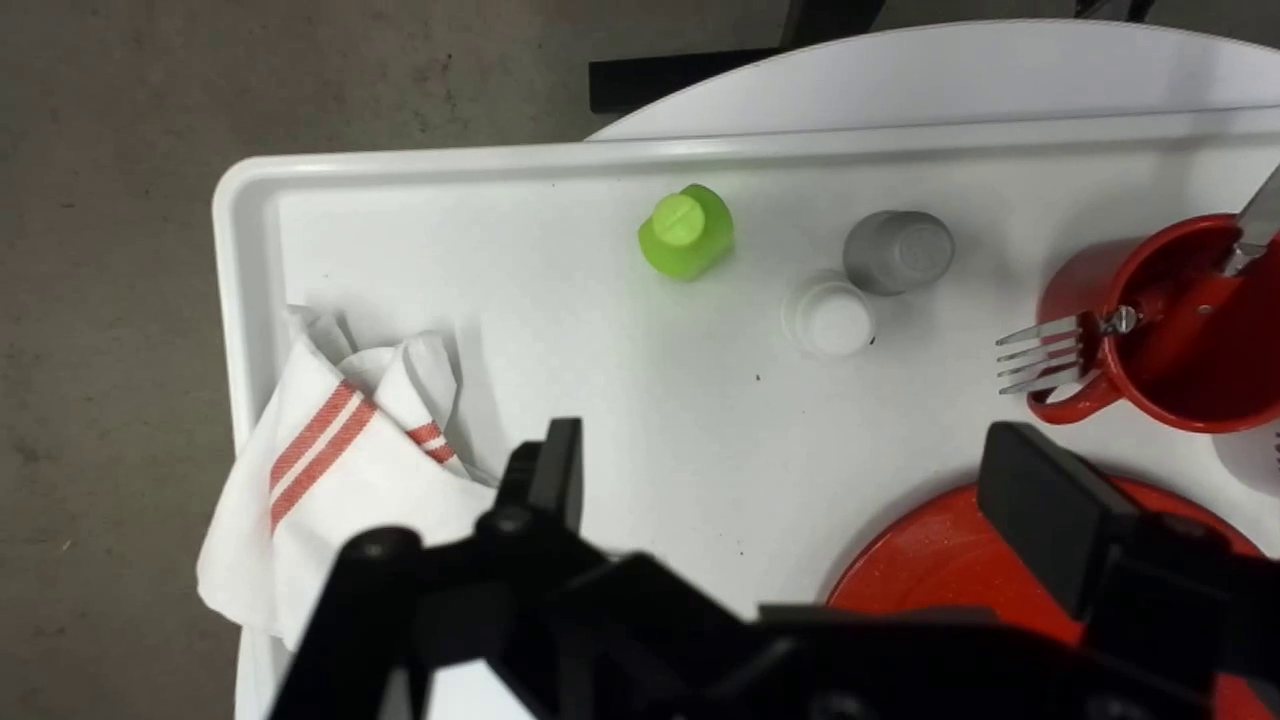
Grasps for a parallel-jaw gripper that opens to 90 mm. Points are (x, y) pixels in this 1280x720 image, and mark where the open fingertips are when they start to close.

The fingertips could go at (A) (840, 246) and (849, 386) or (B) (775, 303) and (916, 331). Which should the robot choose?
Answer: A

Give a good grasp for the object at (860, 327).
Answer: [[824, 385], [830, 251]]

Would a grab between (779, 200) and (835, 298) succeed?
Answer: No

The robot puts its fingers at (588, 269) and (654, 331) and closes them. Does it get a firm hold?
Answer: No

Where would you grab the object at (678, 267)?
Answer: [[655, 183], [712, 279]]

